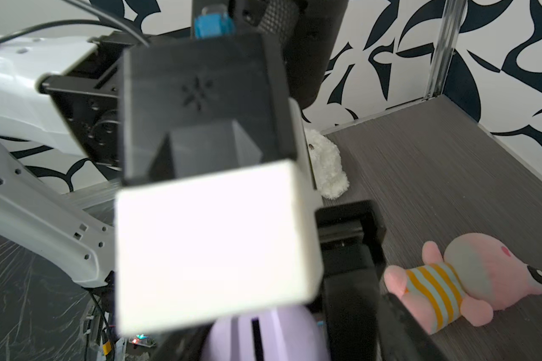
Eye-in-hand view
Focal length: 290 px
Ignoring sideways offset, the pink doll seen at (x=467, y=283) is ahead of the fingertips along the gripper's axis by 0.20 m.
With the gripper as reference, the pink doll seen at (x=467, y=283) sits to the right.
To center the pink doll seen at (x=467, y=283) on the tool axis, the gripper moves 0.22 m right and 0.24 m down.
